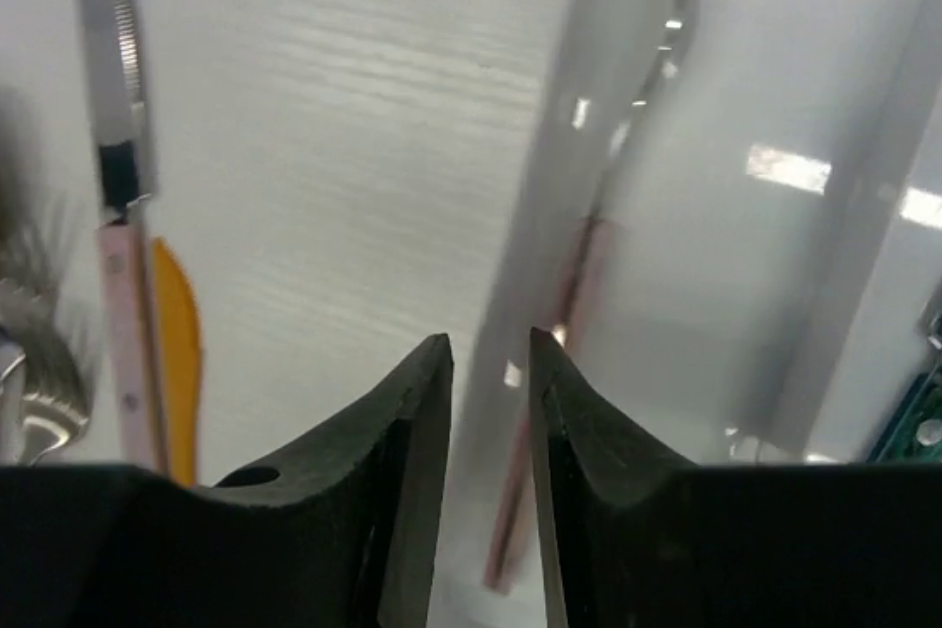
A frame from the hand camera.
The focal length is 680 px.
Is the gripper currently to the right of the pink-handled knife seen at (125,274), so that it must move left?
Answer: yep
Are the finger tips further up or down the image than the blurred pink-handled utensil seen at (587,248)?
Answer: down
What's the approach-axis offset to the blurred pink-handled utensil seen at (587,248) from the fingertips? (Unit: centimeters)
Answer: 3.8 centimeters
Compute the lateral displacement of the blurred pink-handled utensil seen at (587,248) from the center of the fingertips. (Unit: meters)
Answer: 0.025 meters to the right
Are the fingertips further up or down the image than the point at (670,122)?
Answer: down
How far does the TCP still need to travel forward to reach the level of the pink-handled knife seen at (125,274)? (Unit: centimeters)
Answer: 5.8 centimeters
